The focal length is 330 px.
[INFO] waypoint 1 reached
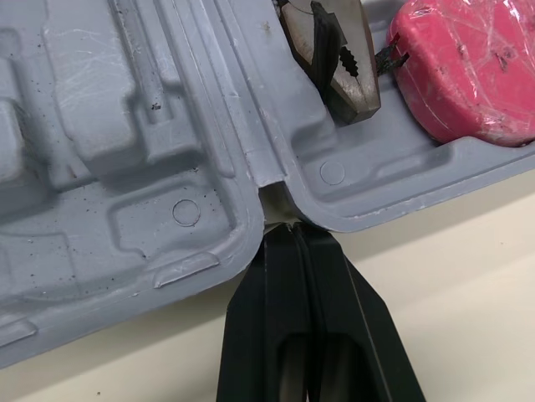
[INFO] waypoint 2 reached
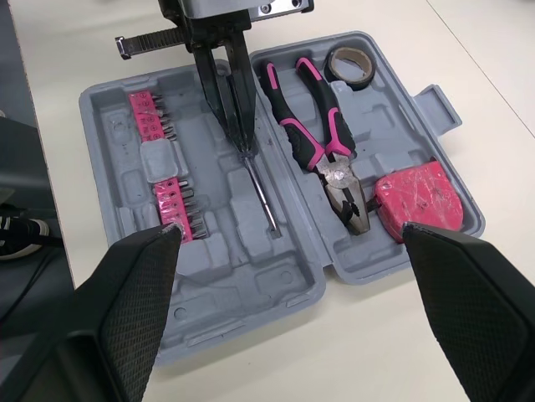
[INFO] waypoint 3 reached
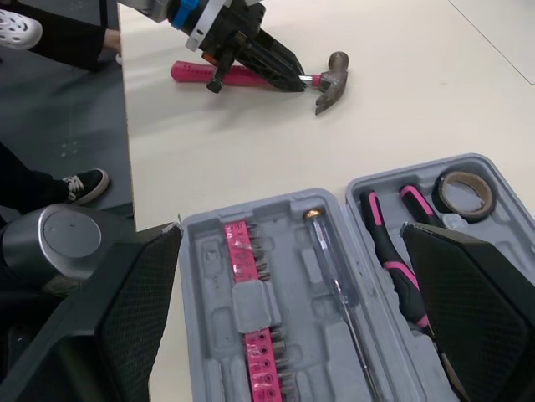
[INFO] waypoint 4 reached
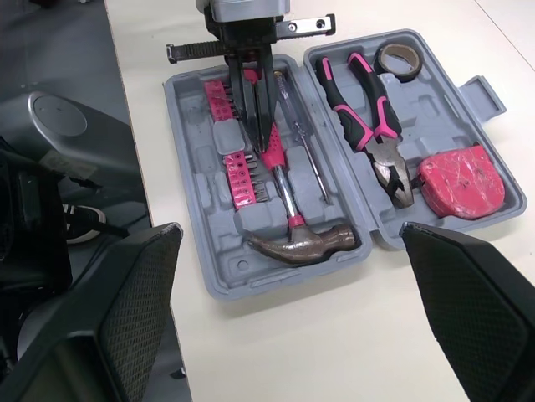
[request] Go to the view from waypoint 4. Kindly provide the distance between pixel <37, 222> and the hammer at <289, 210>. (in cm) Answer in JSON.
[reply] {"result_cm": 21.3}
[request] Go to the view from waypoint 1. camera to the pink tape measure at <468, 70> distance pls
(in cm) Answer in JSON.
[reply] {"result_cm": 9.8}
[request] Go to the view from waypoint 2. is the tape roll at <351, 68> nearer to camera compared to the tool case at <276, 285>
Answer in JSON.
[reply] {"result": false}
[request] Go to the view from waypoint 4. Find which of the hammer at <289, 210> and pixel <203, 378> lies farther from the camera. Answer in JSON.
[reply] {"result": "hammer at <289, 210>"}
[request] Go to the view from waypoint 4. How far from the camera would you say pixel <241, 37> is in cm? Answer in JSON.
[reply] {"result_cm": 21.8}
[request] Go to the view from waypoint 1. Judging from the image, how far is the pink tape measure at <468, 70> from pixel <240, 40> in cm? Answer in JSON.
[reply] {"result_cm": 6.9}
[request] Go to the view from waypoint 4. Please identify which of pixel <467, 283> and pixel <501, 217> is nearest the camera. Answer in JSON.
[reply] {"result": "pixel <467, 283>"}
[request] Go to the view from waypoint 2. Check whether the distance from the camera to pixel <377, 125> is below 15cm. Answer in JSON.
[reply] {"result": false}
